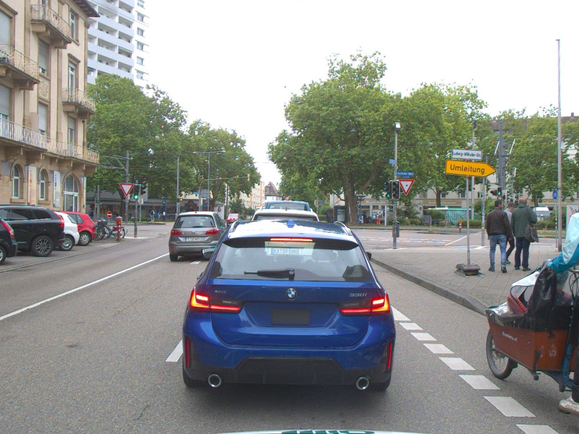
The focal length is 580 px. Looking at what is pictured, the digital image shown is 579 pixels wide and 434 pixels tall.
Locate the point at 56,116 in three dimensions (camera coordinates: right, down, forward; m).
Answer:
(-15.02, -6.16, 37.80)

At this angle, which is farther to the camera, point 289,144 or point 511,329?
point 289,144

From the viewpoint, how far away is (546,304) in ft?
14.9

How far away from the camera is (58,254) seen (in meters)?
21.9

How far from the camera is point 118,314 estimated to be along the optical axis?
8.95 m

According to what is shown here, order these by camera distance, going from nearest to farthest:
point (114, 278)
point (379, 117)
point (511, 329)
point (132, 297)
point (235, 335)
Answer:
point (235, 335), point (511, 329), point (132, 297), point (114, 278), point (379, 117)

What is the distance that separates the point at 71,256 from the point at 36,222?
1.91 meters

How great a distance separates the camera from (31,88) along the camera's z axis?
32.5m

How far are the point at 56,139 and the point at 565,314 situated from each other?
1495 inches

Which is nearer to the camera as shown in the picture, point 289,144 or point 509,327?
point 509,327

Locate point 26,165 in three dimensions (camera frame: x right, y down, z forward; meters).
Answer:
(-14.85, -2.78, 33.15)

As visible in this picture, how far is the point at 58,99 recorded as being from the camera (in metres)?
38.1

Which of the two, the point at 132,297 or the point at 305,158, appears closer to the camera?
the point at 132,297

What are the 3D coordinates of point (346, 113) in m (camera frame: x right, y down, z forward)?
(6.82, -11.82, 69.99)

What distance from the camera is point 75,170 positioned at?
135 feet

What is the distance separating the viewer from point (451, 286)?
39.8 ft

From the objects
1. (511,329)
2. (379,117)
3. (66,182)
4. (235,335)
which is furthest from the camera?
(379,117)

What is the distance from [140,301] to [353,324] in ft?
22.0

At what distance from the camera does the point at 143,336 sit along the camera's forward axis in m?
7.35

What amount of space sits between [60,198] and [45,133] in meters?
4.23

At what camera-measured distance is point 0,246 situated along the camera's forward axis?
17219 millimetres

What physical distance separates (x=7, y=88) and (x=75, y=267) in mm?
18150

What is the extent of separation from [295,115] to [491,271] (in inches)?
2246
